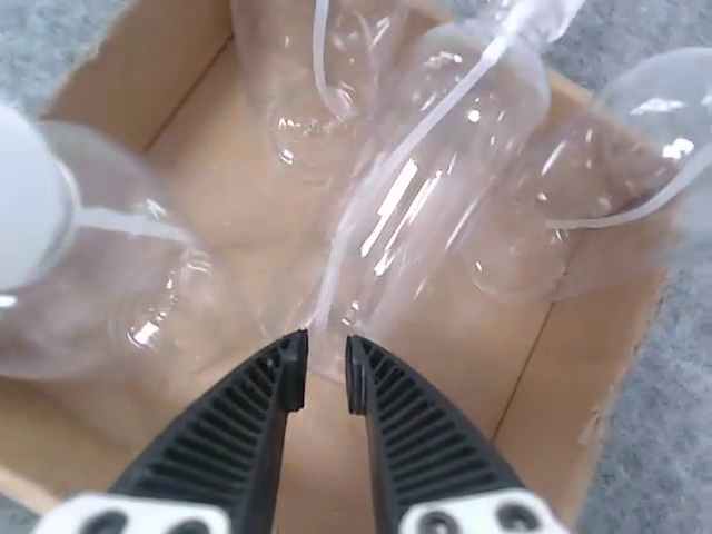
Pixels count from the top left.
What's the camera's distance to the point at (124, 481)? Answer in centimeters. 8.1 cm
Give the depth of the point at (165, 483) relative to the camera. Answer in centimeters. 8.2 cm
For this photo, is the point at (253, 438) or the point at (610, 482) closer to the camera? the point at (253, 438)
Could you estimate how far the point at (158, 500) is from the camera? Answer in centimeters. 7.8 cm
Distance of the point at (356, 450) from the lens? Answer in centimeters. 16.8 cm
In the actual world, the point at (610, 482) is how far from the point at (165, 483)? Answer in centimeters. 14.3 cm
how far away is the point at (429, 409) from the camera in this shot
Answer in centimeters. 10.2 cm
